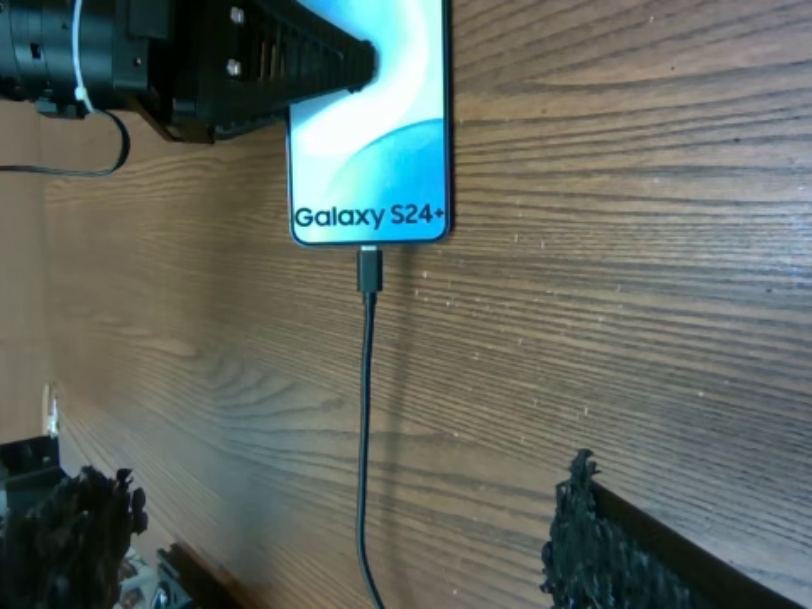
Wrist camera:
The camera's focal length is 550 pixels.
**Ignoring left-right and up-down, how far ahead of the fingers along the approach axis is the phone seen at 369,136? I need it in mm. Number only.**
198

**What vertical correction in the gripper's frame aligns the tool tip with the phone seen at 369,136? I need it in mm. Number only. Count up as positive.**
35

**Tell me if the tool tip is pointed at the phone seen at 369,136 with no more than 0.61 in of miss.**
no

